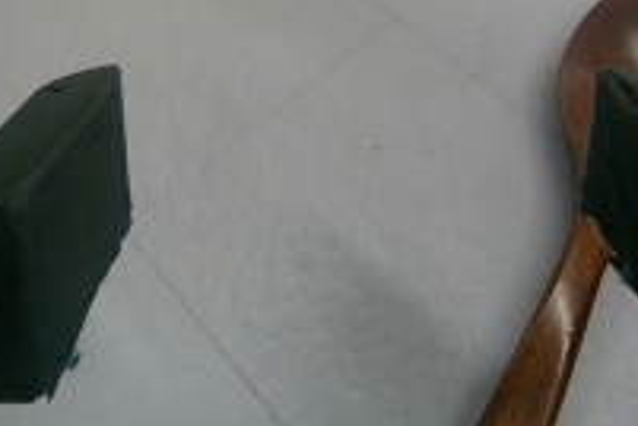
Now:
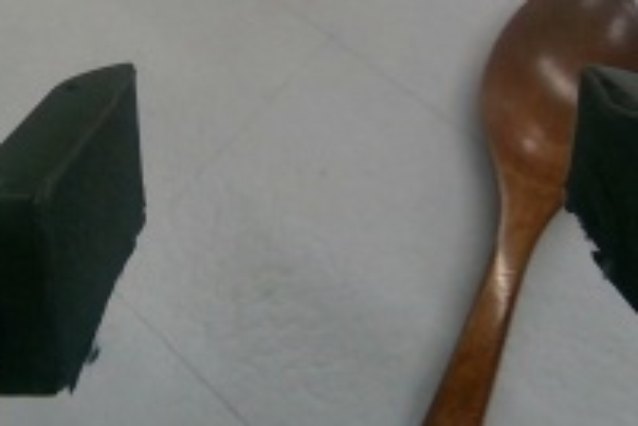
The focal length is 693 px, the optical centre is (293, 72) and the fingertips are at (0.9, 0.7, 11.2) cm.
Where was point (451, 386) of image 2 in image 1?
[511, 385]
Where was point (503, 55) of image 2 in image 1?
[581, 51]
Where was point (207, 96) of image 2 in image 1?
[260, 62]
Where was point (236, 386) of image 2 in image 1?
[259, 361]
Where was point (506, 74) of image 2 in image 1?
[586, 64]
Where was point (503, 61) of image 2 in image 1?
[582, 57]
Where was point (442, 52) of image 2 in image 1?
[514, 45]
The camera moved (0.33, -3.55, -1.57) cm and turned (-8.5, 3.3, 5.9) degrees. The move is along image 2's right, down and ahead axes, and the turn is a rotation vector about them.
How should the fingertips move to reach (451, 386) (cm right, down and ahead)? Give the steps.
Match in image 1: (511, 385)
Lens distortion: small
Corrected for the turn = (511, 385) rotated by (8.5, -3.3, -5.9) degrees = (482, 244)
Disparity in y = 244 − 386 = -142 px
Pixels from centre = 244 − 72 = 172 px
Depth = (focal length × move down − pixels from centre × move ahead) ÷ disparity = (693 × (-3.55) − 172 × (-1.57)) ÷ (-142) = (-2460.15 − (-270.04)) ÷ (-142) = -2190.11 ÷ (-142) = 15.4 cm
Right of the camera = (x − centre x) × depth ÷ focal length = (451 − 293) × 15.4 ÷ 693 = 3.5 cm
Down from the camera = (y − centre y) × depth ÷ focal length = (386 − 72) × 15.4 ÷ 693 = 7.0 cm
Offset = (right, down, depth) − fingertips = (3.5, 7.0, 15.4) − (0.9, 0.7, 11.2) = (2.6, 6.3, 4.2) cm
Would closing now pinch that exact spot? no
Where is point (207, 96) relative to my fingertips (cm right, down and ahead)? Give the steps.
Match in image 1: (260, 62)
Lens distortion: small
Corrected for the turn = (260, 62) rotated by (8.5, -3.3, -5.9) degrees = (213, -36)
Disparity in y = -36 − 96 = -132 px
Pixels from centre = -36 − 72 = -108 px
Depth = (focal length × move down − pixels from centre × move ahead) ÷ disparity = (693 × (-3.55) − (-108) × (-1.57)) ÷ (-132) = (-2460.15 − 169.56) ÷ (-132) = -2629.71 ÷ (-132) = 19.9 cm
Right of the camera = (x − centre x) × depth ÷ focal length = (207 − 293) × 19.9 ÷ 693 = -2.5 cm
Down from the camera = (y − centre y) × depth ÷ focal length = (96 − 72) × 19.9 ÷ 693 = 0.7 cm
Offset = (right, down, depth) − fingertips = (-2.5, 0.7, 19.9) − (0.9, 0.7, 11.2) = (-3.4, 0.0, 8.7) cm
Would closing now pinch that exact spot? no
